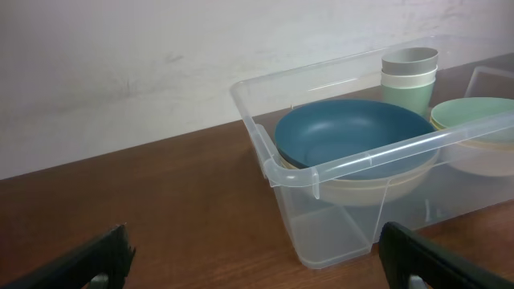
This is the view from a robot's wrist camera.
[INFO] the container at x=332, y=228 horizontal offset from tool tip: 6.9 cm to the right
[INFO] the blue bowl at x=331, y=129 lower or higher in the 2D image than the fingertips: higher
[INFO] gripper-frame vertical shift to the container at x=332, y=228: 9.9 cm down
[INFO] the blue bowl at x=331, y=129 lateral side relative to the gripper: right
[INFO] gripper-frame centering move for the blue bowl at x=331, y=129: 11.8 cm to the right, then 9.0 cm down
